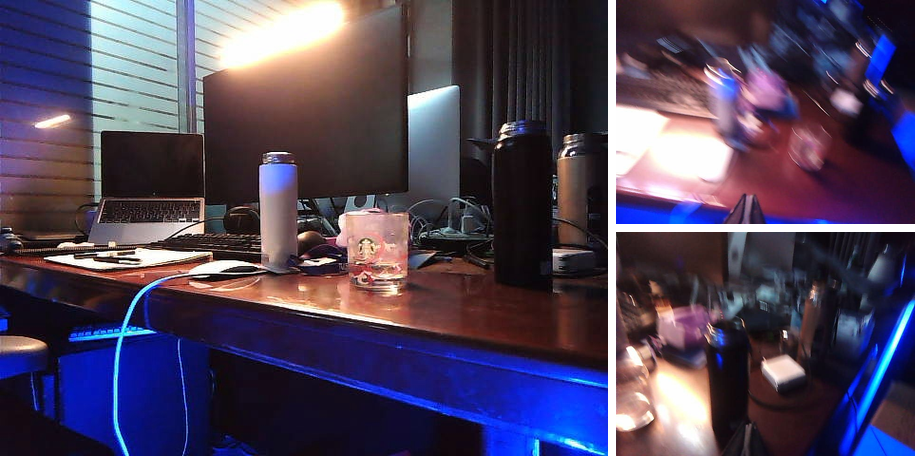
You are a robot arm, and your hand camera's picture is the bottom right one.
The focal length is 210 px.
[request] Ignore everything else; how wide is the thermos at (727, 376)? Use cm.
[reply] Around 5.9 centimeters.
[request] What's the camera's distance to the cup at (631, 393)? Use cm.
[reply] Around 34.0 centimeters.
